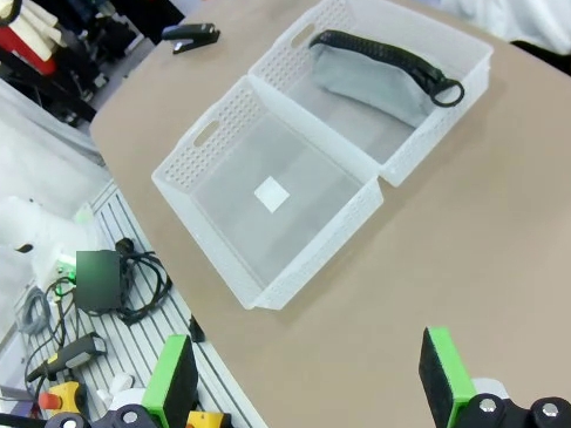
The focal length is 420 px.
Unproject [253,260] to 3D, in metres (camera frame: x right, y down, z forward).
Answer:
(-0.043, 0.063, 0.573)

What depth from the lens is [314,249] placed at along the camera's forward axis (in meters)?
0.465

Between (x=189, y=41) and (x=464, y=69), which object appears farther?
(x=189, y=41)

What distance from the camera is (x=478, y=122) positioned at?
500mm

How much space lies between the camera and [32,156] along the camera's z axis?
1.733 meters

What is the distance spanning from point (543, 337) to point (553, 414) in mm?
363

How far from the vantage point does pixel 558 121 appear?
1.470 ft

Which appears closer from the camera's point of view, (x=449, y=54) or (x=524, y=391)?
(x=524, y=391)

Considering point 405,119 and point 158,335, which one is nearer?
point 405,119

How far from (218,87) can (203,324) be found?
42.6 cm

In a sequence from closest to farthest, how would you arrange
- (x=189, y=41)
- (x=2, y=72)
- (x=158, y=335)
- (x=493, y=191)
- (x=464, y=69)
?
1. (x=493, y=191)
2. (x=464, y=69)
3. (x=158, y=335)
4. (x=189, y=41)
5. (x=2, y=72)

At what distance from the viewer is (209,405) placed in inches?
26.48

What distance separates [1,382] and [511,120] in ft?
5.963

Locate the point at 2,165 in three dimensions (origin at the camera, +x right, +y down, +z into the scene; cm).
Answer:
(-129.2, -22.3, 164.3)

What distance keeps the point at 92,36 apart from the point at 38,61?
77.15 inches

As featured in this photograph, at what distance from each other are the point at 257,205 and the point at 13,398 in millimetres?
1171

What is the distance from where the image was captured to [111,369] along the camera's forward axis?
0.797 metres

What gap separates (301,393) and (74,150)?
202.6cm

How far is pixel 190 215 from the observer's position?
599 millimetres

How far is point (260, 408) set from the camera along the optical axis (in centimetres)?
48.8

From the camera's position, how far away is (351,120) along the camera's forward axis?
0.591m

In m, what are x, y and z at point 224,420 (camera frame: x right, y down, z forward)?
(-0.100, 0.330, 0.625)

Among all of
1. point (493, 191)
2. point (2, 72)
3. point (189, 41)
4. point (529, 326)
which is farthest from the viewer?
point (2, 72)
